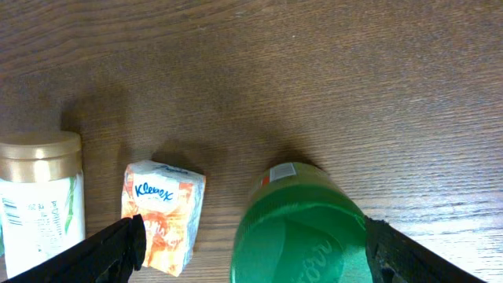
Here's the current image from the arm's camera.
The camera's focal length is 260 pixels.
Q: Distance between end-effector fingertips and the orange-white packet located at (163,191) (m)?
A: Approximately 0.098 meters.
Q: What about the jar located at (41,159), within 0.33 meters of the jaw tips?
A: Yes.
